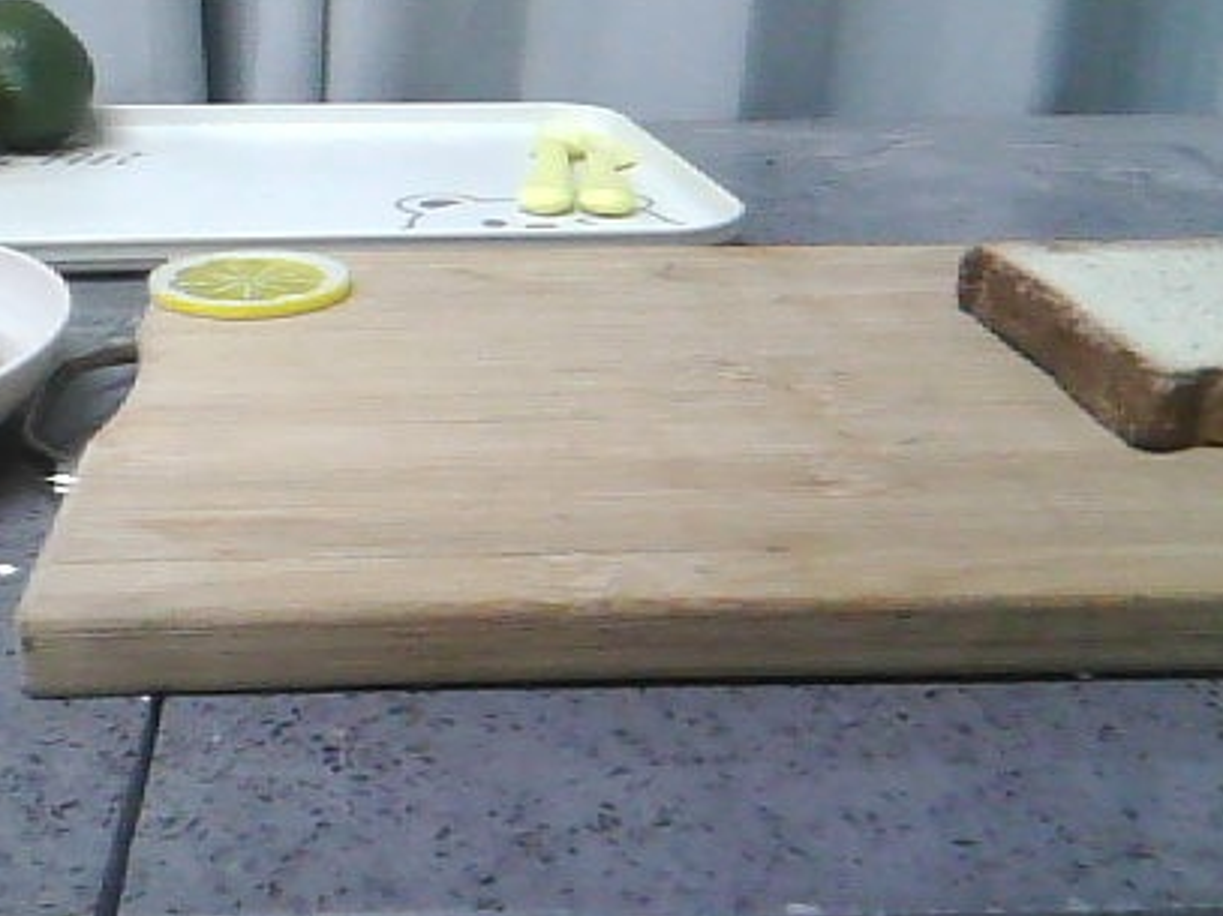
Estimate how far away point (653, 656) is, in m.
0.258
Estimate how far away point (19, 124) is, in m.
0.657
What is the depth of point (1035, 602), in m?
0.259
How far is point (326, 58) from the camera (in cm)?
77.9
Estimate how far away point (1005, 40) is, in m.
0.804
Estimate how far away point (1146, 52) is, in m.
0.863
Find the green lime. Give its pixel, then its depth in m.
(31, 76), 0.650 m
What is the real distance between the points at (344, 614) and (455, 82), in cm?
62.5
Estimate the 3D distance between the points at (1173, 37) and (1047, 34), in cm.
9.3
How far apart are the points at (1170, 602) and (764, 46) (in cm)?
61.5
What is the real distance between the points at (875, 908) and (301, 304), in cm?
24.9
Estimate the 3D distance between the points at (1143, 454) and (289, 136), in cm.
50.2
